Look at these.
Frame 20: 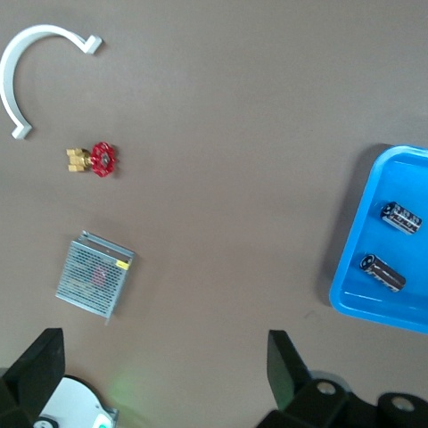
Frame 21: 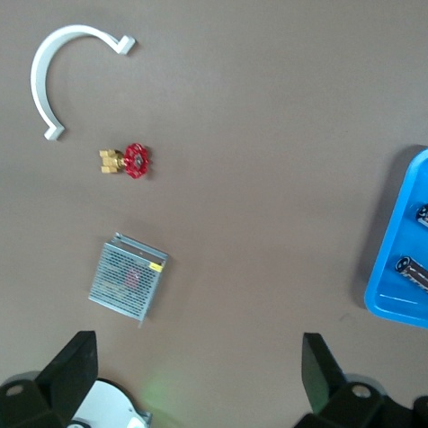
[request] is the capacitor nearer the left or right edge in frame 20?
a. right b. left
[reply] a. right
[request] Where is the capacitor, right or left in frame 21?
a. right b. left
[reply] a. right
